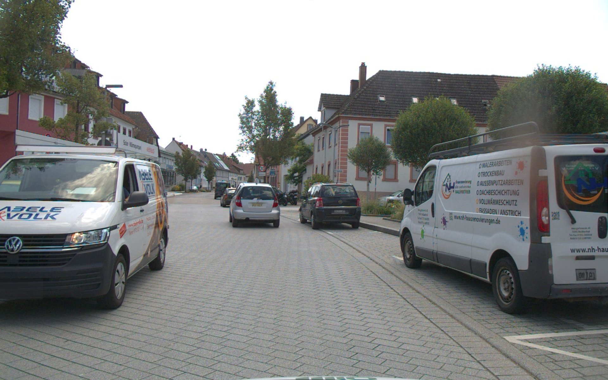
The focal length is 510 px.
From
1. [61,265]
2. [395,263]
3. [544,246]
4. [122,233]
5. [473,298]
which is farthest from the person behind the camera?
[395,263]

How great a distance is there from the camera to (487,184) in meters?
6.71

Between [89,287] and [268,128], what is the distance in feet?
128

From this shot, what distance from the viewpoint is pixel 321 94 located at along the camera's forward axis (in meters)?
50.5

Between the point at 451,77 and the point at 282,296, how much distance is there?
42.9 metres

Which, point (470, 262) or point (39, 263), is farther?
point (470, 262)

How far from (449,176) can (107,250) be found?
198 inches

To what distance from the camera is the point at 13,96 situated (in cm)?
1053

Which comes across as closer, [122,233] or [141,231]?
[122,233]

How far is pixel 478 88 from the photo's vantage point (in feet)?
150

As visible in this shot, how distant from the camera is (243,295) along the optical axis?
23.8 ft

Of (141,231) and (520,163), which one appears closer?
(520,163)

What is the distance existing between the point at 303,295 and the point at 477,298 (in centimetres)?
238

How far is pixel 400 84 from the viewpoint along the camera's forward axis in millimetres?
45373

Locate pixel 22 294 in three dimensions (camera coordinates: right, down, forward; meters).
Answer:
(-3.51, 1.26, 6.27)

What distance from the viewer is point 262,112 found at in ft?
140

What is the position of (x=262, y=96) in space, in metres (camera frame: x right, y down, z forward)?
(-4.06, -7.59, 44.80)

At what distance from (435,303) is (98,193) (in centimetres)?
481

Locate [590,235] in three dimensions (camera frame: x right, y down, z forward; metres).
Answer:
(3.08, 0.51, 5.60)

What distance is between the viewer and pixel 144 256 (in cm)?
775

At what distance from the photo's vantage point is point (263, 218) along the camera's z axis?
1830 cm

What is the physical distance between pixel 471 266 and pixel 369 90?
38.5 meters

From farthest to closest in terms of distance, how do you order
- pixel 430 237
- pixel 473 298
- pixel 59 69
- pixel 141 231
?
pixel 59 69 → pixel 430 237 → pixel 141 231 → pixel 473 298
